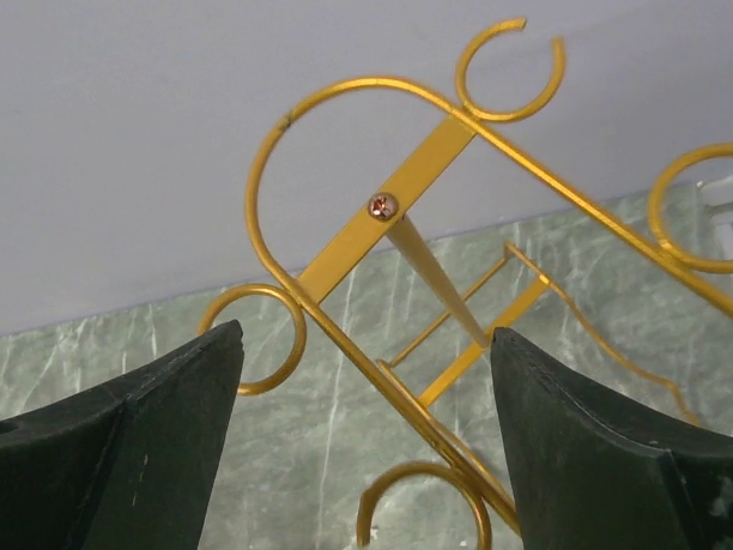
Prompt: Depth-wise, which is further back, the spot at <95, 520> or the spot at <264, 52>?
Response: The spot at <264, 52>.

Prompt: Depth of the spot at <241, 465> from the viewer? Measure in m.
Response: 0.501 metres.

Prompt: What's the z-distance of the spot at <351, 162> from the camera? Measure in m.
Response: 0.384 metres.

